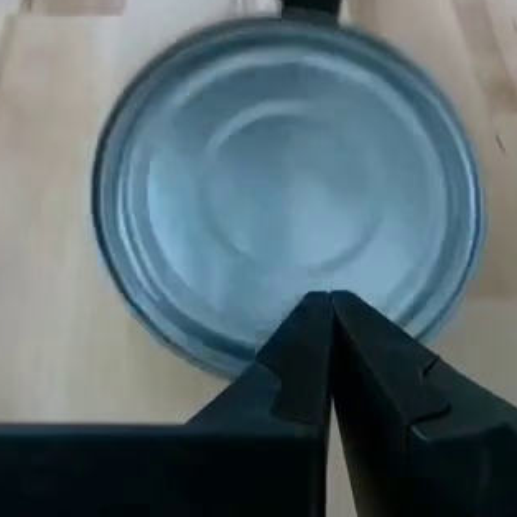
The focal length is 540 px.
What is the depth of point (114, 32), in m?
0.20
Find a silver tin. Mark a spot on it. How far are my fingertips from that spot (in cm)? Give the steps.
Where the fingertips would meet: pixel (334, 318), depth ≈ 11.0 cm
Silver tin: pixel (287, 181), depth ≈ 12.0 cm
Ahead = object depth - fingertip depth = 12.0 - 11.0 = 1.0 cm
Right of the fingertips ≈ -1.0 cm
Down from the fingertips ≈ -2.9 cm
Distance = sqrt(ahead^2 + right^2 + down^2) = sqrt(1.0^2 + (-1.0)^2 + (-2.9)^2) = 3.2 cm
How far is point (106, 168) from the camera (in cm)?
11.2
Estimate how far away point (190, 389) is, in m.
0.13
